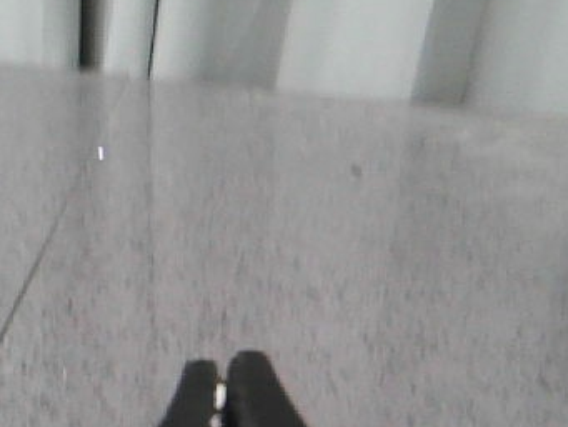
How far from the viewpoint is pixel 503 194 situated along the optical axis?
53.0cm

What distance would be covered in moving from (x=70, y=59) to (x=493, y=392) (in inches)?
19.39

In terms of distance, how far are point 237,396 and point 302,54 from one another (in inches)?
25.92

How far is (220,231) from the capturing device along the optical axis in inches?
16.55

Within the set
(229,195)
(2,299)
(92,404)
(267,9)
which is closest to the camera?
(92,404)

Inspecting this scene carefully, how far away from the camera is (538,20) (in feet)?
2.409

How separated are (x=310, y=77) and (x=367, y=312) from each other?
414 millimetres

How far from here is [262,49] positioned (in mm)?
731

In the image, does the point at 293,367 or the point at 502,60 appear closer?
the point at 293,367

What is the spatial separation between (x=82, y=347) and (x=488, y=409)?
15.0cm

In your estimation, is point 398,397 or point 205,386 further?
point 398,397

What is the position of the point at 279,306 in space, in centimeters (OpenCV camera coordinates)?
(-0.2, 4.0, 35.6)

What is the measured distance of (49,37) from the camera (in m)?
0.670

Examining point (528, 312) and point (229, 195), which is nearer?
point (528, 312)

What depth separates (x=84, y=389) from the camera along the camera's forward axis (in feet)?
0.923

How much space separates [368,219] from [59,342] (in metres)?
0.209

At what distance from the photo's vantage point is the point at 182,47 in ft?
2.239

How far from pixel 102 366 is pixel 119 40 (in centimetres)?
43.8

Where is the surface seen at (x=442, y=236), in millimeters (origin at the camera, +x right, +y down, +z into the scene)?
(85, 12, 452)

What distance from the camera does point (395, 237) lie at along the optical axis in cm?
44.4

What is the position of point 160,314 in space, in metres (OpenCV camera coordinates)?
(-0.051, 0.041, 0.335)

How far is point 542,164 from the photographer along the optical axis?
604mm

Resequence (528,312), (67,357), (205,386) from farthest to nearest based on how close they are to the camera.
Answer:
(528,312), (67,357), (205,386)
